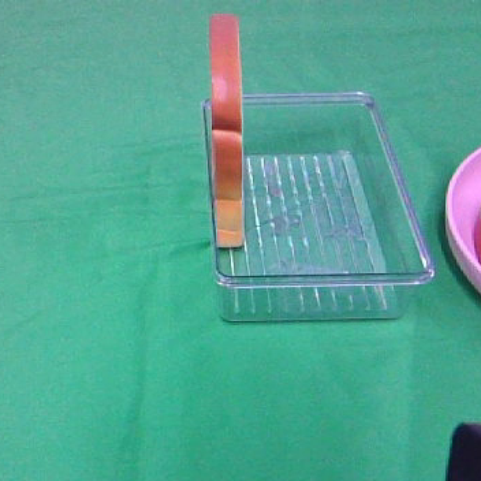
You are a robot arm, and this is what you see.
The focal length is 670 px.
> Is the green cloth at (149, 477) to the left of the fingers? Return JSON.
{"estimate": true}
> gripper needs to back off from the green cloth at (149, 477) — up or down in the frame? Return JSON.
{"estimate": "up"}
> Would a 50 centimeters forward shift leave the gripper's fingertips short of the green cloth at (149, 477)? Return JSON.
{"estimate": false}
